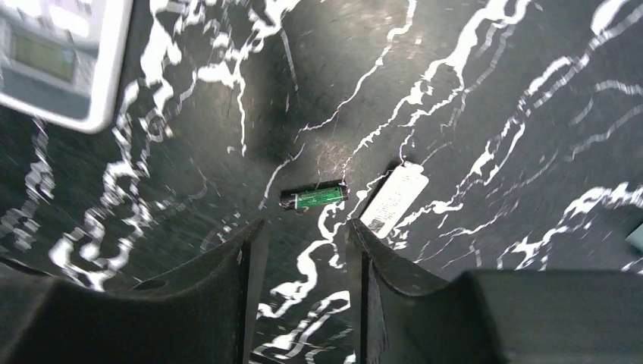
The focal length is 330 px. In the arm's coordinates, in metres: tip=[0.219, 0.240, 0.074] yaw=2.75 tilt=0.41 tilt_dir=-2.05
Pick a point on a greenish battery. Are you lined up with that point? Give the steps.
Greenish battery: pixel (306, 199)
Going straight down, the gripper lands at: (304, 169)
Error right in the image ≈ 0.001 m
Error up in the image ≈ -0.018 m
Image right, in the arm's axes = (cos(yaw), sin(yaw)) = (cos(2.75), sin(2.75)) = (-0.924, 0.382)
Image up, in the arm's axes = (-sin(yaw), cos(yaw)) = (-0.382, -0.924)
Move = error right · image right + error up · image up = 0.001 · (-0.924, 0.382) + (-0.018) · (-0.382, -0.924) = (0.006, 0.017) m
Goal = tip + move = (0.219, 0.240) + (0.006, 0.017) = (0.225, 0.257) m
Distance to move = √(0.006² + 0.017²) = 0.018 m
Lined up (within 0.02 m)? 0.018 < 0.02, so yes
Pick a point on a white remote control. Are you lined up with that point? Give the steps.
White remote control: pixel (63, 36)
Going straight down, the gripper lands at: (304, 169)
Error right in the image ≈ -0.108 m
Error up in the image ≈ 0.078 m
Image right, in the arm's axes = (cos(yaw), sin(yaw)) = (cos(2.75), sin(2.75)) = (-0.924, 0.382)
Image up, in the arm's axes = (-sin(yaw), cos(yaw)) = (-0.382, -0.924)
Move = error right · image right + error up · image up = -0.108 · (-0.924, 0.382) + 0.078 · (-0.382, -0.924) = (0.070, -0.113) m
Goal = tip + move = (0.219, 0.240) + (0.070, -0.113) = (0.289, 0.127) m
Distance to move = √(0.070² + (-0.113)²) = 0.133 m
Lined up (within 0.02 m)? 0.133 ≥ 0.02, so no
